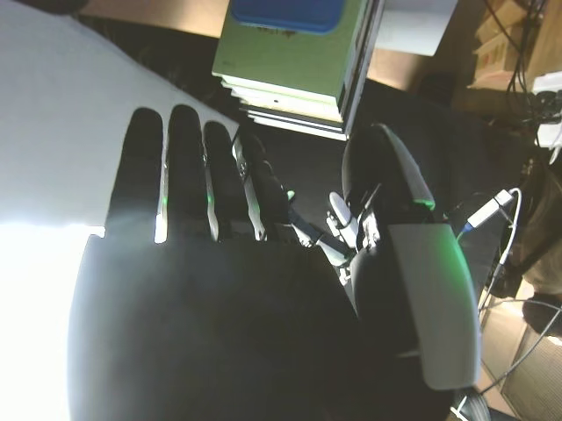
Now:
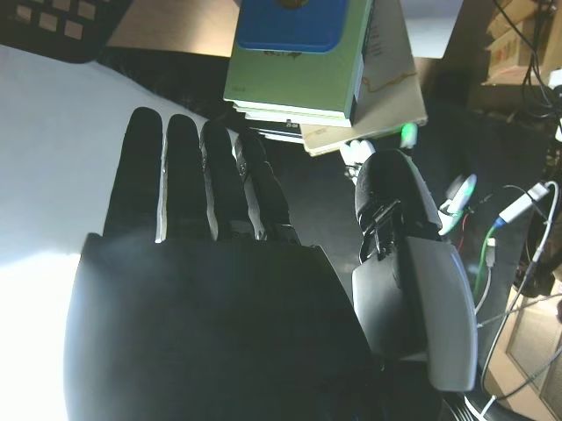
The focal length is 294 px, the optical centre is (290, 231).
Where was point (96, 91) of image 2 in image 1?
[74, 54]
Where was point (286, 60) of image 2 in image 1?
[280, 39]
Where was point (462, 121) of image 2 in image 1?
[447, 122]
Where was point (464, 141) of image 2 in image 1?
[448, 142]
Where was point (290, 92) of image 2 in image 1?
[282, 71]
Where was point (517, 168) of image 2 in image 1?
[496, 172]
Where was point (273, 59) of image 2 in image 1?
[266, 36]
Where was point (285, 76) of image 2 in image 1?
[278, 55]
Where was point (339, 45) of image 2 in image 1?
[335, 27]
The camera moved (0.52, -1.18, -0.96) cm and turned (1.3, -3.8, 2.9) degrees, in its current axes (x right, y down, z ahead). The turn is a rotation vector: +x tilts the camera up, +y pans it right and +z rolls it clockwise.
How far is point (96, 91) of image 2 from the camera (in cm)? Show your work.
In image 1: (74, 54)
Lens distortion: too large to triangulate
Estimated depth ≈ 38.3 cm
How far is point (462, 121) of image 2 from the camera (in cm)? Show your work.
In image 1: (447, 122)
Lens distortion: small
With the camera's turn undone = (447, 122) rotated by (-1.3, 3.8, -2.9) degrees = (466, 117)
Parallax in x = 466 - 462 = 4 px, too small to triangulate
Estimated depth ≈ 105.6 cm
